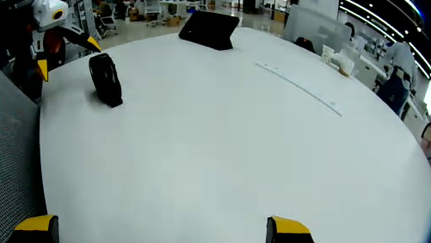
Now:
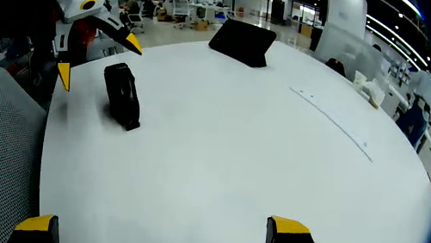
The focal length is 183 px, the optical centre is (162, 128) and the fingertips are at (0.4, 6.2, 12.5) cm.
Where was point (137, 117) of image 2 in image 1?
[120, 95]
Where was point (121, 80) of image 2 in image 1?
[104, 66]
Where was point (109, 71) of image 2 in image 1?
[93, 60]
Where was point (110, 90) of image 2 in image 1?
[95, 75]
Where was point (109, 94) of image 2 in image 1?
[94, 80]
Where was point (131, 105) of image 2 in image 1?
[114, 86]
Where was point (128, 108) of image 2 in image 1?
[112, 89]
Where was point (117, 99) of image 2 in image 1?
[101, 82]
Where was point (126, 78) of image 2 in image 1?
[108, 64]
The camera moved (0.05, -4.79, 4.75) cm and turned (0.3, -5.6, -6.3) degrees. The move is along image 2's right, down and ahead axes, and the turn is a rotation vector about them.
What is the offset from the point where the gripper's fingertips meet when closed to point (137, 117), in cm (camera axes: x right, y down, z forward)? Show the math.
Match in image 1: (120, 95)
Lens distortion: small
Corrected for the turn = (120, 95) rotated by (-0.3, 5.6, 6.3) degrees = (142, 93)
Shift in y = 93 − 117 = -24 px
Pixels from centre = 93 − 128 = -35 px
Depth = (focal length × move down − pixels from centre × move ahead) / shift = (183 × (-4.79) − (-35) × 4.75) / (-24) = (-876.57 − (-166.25)) / (-24) = -710.32 / (-24) = 29.6 cm
Right of the camera = (x − centre x) × depth / focal length = (137 − 162) × 29.6 / 183 = -4.0 cm
Down from the camera = (y − centre y) × depth / focal length = (117 − 128) × 29.6 / 183 = -1.8 cm
Offset = (right, down, depth) − fingertips = (-4.0, -1.8, 29.6) − (0.4, 6.2, 12.5) = (-4.4, -8.0, 17.1) cm
Would the fingertips close on that exact spot? no
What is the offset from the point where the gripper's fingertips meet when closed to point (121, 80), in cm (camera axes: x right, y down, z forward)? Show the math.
Match in image 1: (104, 66)
Lens distortion: too large to triangulate
Depth by eye ≈ 26.9 cm
Right of the camera ≈ -6.3 cm
Down from the camera ≈ -7.3 cm
Offset = (right, down, depth) − fingertips = (-6.3, -7.3, 26.9) − (0.4, 6.2, 12.5) = (-6.7, -13.5, 14.4) cm
Would the fingertips close on that exact spot? no
